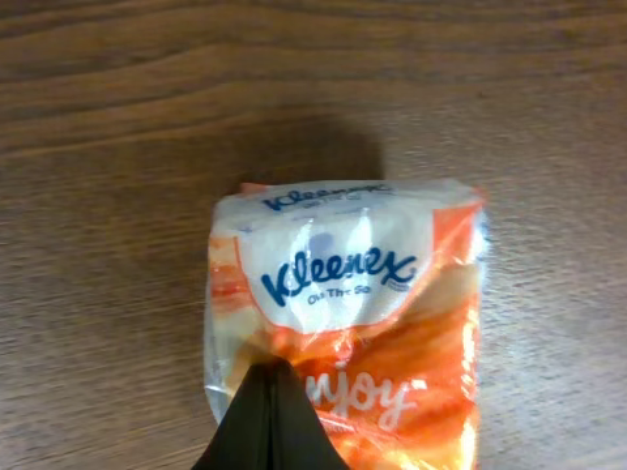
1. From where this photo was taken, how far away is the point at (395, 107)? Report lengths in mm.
107
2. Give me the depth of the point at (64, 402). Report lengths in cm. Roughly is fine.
10
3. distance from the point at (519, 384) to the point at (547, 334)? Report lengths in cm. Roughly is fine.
2
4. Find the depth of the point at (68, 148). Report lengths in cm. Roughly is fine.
9
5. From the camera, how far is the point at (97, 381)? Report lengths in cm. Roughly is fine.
10
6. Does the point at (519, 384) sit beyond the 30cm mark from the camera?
no
